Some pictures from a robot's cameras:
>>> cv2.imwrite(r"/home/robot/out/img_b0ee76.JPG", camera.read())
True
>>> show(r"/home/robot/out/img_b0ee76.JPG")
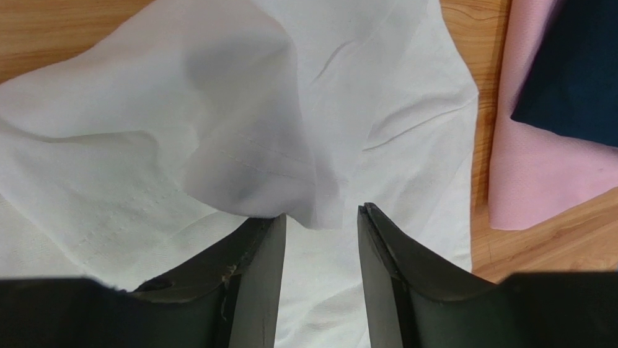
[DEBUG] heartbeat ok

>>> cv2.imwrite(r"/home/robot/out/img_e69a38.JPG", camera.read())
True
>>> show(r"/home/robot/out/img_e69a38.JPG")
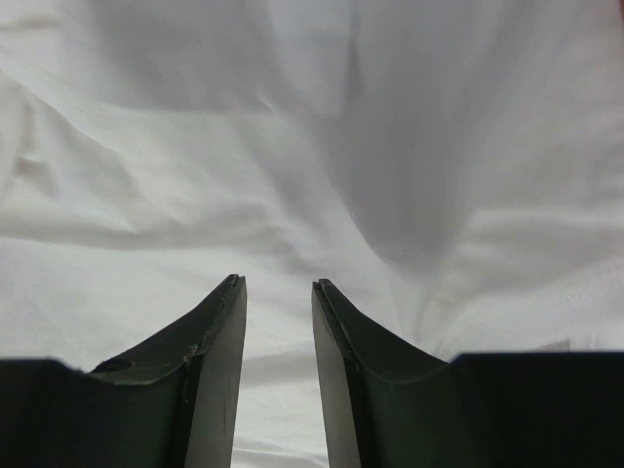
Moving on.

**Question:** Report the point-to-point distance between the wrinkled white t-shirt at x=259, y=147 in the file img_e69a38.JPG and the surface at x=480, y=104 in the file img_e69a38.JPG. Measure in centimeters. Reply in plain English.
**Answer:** 8 cm

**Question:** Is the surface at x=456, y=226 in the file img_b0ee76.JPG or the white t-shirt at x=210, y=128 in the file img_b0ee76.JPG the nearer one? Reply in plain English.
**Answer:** The closer one is the white t-shirt at x=210, y=128 in the file img_b0ee76.JPG.

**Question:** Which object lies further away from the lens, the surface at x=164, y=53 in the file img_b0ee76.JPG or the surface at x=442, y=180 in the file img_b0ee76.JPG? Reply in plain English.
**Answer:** My answer is the surface at x=442, y=180 in the file img_b0ee76.JPG.

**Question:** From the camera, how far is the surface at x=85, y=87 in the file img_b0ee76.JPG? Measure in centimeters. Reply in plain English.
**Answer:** I'd say 11 cm.

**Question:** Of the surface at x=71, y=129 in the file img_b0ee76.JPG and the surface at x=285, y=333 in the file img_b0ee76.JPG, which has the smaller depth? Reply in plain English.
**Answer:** The surface at x=71, y=129 in the file img_b0ee76.JPG is nearer.

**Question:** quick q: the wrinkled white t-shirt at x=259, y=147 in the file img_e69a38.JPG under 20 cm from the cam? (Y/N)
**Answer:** Y.

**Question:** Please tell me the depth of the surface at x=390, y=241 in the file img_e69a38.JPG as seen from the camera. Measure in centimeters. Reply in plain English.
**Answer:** About 17 cm.

